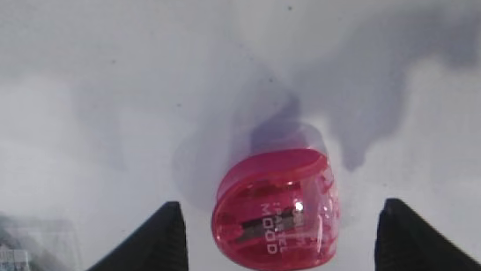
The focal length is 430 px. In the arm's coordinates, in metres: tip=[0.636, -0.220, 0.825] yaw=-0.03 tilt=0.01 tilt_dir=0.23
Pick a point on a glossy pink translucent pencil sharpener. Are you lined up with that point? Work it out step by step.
Glossy pink translucent pencil sharpener: pixel (275, 213)
Where the gripper would land: (278, 189)
Gap right in the picture ≈ -0.001 m
Gap up in the picture ≈ -0.008 m
Picture right, in the arm's axes = (cos(yaw), sin(yaw)) = (cos(-0.03), sin(-0.03)) = (1.000, -0.030)
Picture up, in the arm's axes = (-sin(yaw), cos(yaw)) = (0.030, 1.000)
Move = gap right × picture right + gap up × picture up = -0.001 × (1.000, -0.030) + (-0.008) × (0.030, 1.000) = (-0.001, -0.008) m
Goal = tip + move = (0.636, -0.220) + (-0.001, -0.008) = (0.635, -0.228) m
Distance to move = √((-0.001)² + (-0.008)²) = 0.008 m
Lined up (within 0.02 m)? 0.008 < 0.02, so yes
